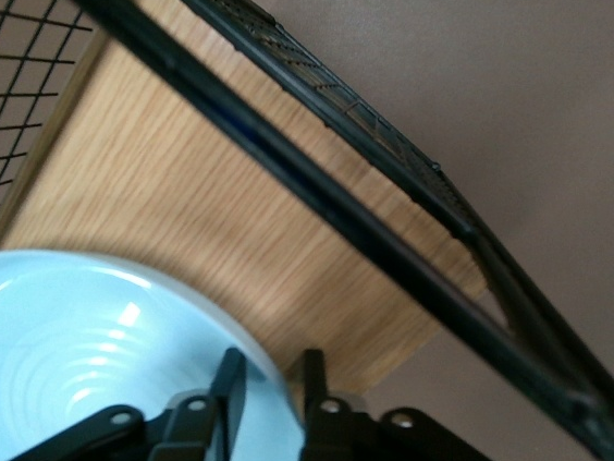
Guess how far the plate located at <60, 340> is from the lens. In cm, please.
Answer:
around 16.0 cm
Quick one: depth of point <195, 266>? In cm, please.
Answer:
around 15.4 cm
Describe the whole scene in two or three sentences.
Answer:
A shiny light blue dish is at the lower left, with the black fingers of a gripper near its rim. Behind it is a light wood-grain surface, with black metal bars and wire mesh around it. A plain greyish-brown surface fills the background on the right.
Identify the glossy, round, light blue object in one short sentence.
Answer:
It is a plate or shallow dish.
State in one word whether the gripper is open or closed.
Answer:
Open
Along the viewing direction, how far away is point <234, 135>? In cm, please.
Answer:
around 8.1 cm
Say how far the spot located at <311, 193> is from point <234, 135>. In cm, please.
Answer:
around 1.9 cm
